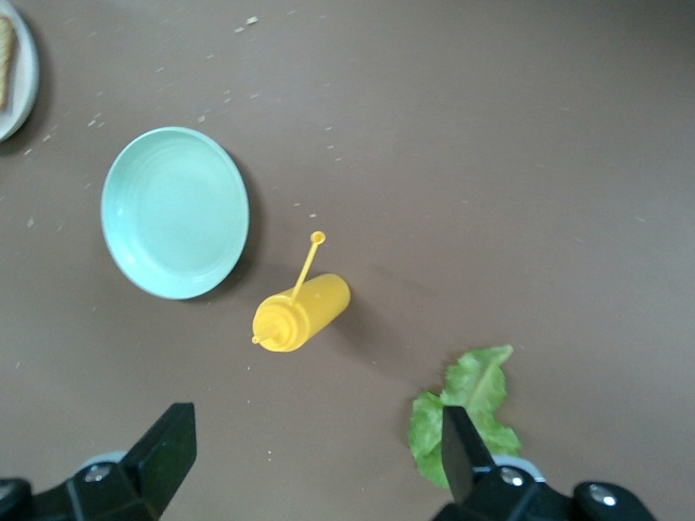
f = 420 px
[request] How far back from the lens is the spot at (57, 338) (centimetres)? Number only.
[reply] 58.3
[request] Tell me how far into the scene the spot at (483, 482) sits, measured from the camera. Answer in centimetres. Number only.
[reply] 10.2
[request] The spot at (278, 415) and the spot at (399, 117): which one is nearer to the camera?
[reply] spot at (399, 117)
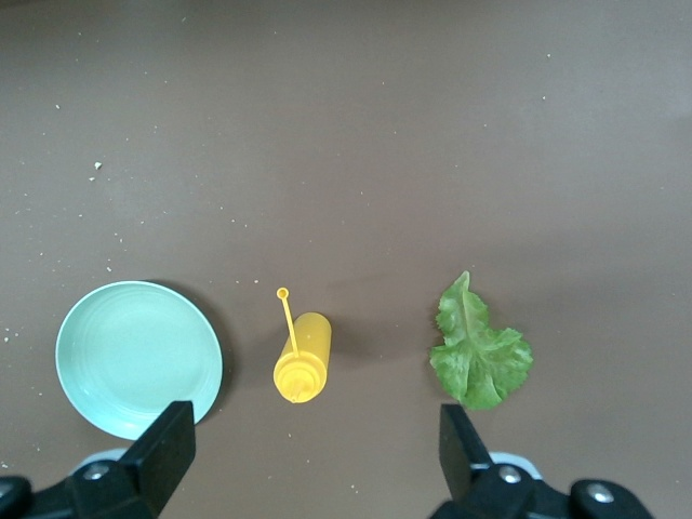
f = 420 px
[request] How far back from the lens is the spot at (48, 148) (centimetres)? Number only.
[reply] 48.2
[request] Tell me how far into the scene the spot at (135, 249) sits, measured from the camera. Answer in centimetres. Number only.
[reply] 49.7
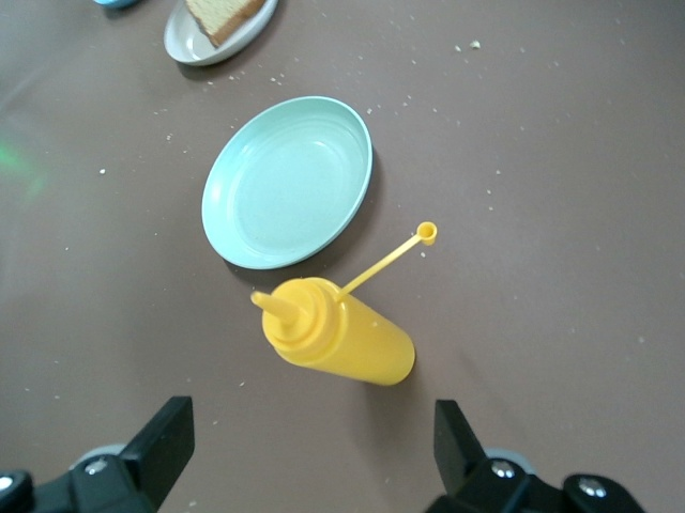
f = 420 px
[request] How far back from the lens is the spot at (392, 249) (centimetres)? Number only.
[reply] 36.7
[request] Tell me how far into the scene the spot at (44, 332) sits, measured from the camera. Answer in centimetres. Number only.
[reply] 52.6
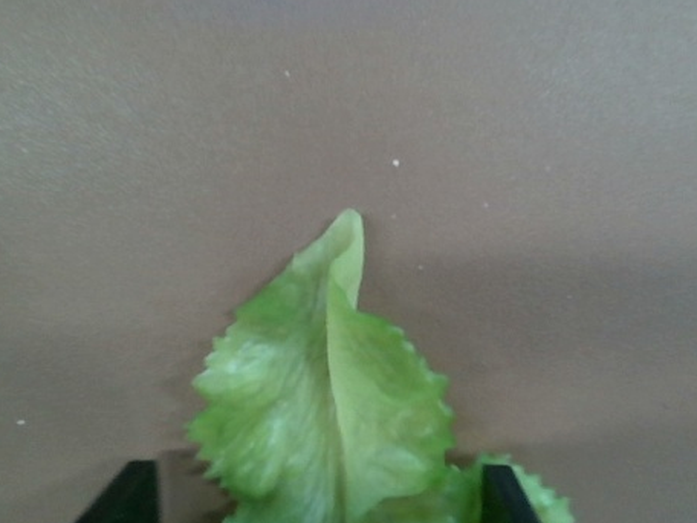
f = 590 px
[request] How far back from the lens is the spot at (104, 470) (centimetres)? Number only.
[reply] 15.2
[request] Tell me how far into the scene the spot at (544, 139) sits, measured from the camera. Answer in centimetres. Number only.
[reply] 15.2
